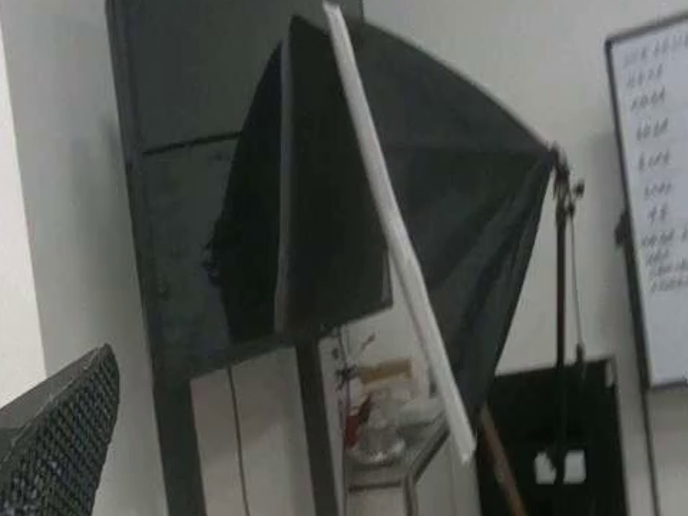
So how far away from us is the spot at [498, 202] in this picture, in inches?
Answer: ~53.6 in.
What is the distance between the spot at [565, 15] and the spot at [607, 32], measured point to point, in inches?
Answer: ~5.7 in.
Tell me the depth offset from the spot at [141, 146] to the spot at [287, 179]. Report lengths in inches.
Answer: ~13.2 in.
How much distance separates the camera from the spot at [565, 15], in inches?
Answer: ~95.7 in.
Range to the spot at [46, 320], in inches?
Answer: ~33.8 in.
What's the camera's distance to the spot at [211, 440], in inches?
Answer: ~43.4 in.
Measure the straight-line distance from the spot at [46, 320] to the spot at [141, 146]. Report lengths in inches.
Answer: ~8.7 in.
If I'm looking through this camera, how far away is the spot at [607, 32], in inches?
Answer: ~94.0 in.
